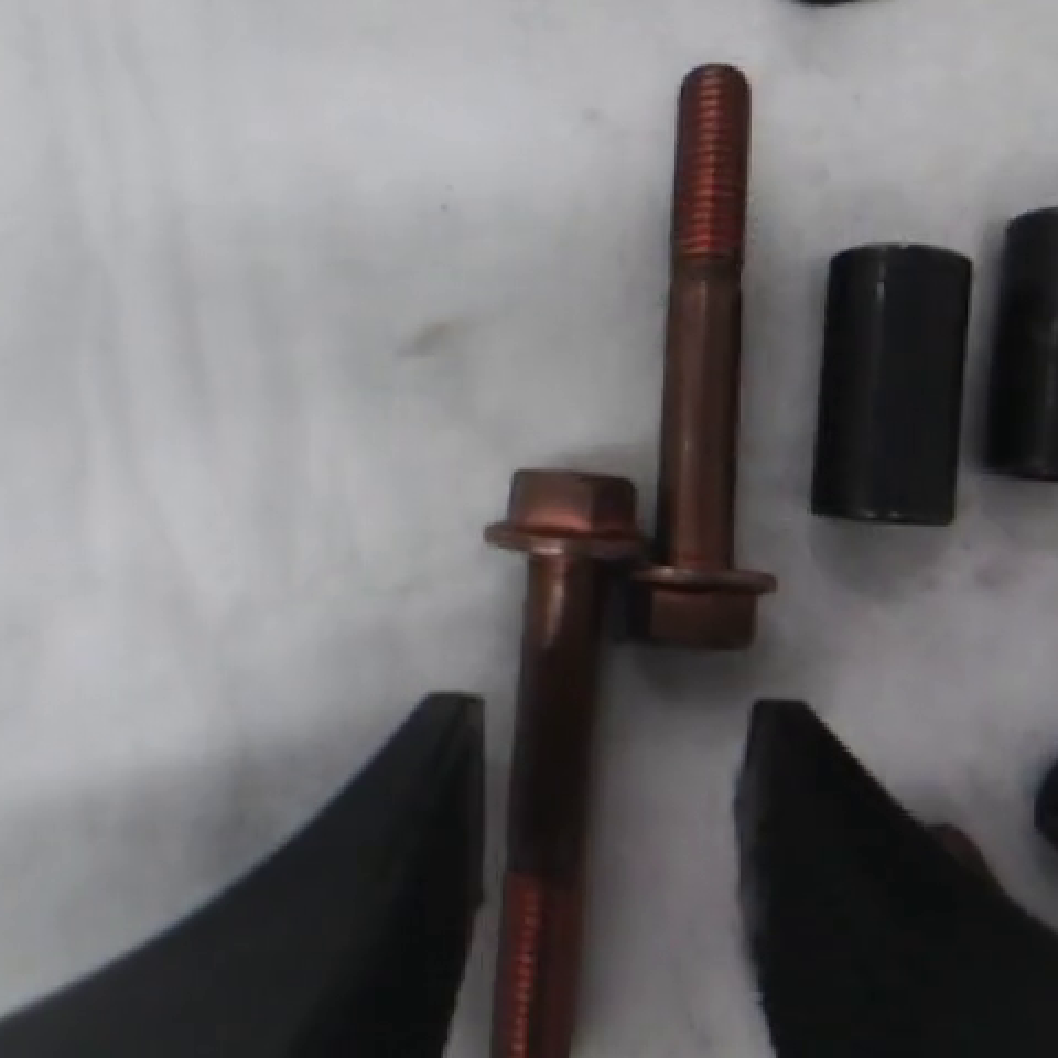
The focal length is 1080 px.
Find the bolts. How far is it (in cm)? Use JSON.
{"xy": [702, 353], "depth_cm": 13.7}
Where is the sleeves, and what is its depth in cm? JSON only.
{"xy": [893, 386], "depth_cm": 13.6}
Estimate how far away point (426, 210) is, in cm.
14.2
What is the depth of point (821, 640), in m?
0.15
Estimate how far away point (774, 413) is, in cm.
14.8
